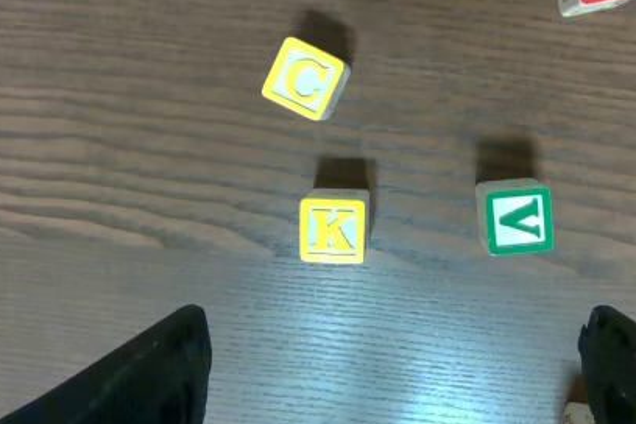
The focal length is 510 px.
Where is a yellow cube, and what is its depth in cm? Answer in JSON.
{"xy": [306, 80], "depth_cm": 22.9}
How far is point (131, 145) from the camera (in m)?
0.266
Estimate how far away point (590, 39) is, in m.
0.254
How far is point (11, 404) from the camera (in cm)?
28.1
